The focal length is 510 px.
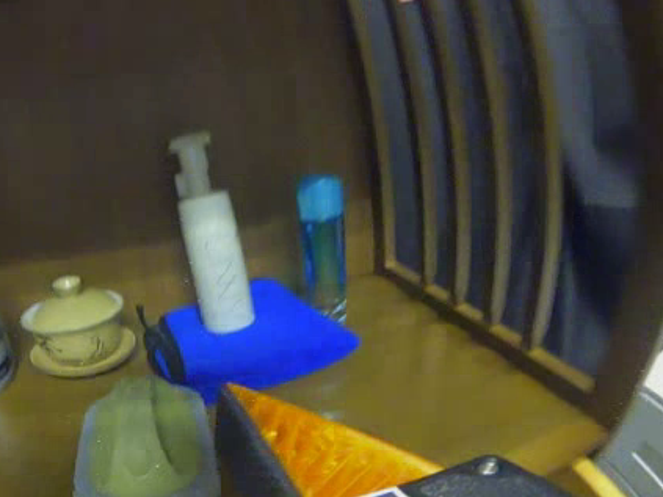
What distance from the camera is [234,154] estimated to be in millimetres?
462

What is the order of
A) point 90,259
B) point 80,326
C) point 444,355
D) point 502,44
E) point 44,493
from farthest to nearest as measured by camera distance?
point 90,259 → point 444,355 → point 80,326 → point 502,44 → point 44,493

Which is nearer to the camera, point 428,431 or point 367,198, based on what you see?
point 428,431

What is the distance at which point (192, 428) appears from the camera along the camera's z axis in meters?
0.24

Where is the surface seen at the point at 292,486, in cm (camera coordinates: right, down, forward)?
(-0.2, 5.9, 10.2)

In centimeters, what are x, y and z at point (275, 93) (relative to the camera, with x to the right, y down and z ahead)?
(-4.6, -16.3, 46.0)

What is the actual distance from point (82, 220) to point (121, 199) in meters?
0.04

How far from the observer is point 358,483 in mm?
104

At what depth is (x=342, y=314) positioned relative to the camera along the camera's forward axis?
1.483ft

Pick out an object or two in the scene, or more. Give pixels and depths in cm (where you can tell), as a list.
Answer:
- blue tube [322,240]: 41.3 cm
- saucer [90,369]: 34.5 cm
- folded blue cloth [251,342]: 38.0 cm
- white pump bottle [212,240]: 39.1 cm
- clear dish [146,457]
- wooden bench [447,381]: 34.6 cm

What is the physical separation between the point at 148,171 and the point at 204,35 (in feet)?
0.51

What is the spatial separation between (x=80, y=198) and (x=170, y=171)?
0.286 feet

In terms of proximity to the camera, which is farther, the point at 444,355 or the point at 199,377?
the point at 444,355

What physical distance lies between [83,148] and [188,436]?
0.31 metres

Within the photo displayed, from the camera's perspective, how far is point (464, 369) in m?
0.36

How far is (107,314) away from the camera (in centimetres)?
34.7

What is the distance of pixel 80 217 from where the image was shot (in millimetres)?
423

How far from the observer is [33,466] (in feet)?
0.82
